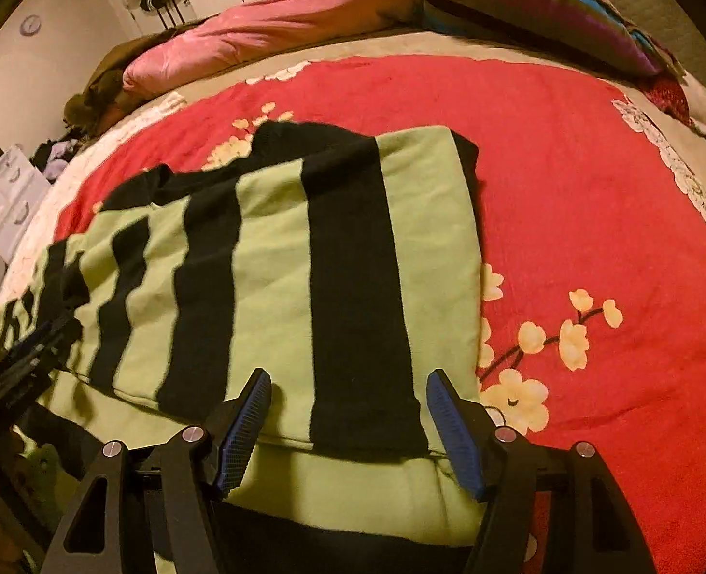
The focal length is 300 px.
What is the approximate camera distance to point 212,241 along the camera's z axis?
0.167m

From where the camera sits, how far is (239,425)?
0.078 metres

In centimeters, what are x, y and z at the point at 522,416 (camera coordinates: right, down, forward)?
(7.2, 5.4, 10.2)

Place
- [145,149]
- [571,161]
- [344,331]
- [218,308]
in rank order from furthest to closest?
[145,149] > [571,161] > [218,308] > [344,331]

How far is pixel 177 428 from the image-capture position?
114mm

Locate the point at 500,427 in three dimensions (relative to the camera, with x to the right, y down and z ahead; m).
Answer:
(0.044, 0.041, 0.072)

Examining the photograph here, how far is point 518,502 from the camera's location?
0.148 feet

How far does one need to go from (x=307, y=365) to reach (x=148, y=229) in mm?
163

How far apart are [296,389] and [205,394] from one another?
0.048 meters

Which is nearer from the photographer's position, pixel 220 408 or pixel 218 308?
pixel 220 408

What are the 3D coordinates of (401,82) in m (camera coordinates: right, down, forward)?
(0.052, -0.220, 0.259)

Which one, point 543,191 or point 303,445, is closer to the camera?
point 303,445

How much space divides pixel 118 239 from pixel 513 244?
277 mm

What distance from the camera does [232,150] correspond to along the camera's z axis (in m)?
0.246

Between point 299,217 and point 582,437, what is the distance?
18.0 cm

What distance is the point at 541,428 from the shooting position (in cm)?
9.6

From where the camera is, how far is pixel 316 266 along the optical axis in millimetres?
145

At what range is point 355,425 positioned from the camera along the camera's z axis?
0.102m

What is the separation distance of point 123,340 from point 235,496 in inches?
5.12

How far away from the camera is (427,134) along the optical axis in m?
0.148

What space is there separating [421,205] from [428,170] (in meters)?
0.022

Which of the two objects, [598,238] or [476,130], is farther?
[476,130]

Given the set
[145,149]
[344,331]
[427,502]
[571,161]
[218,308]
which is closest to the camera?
[427,502]
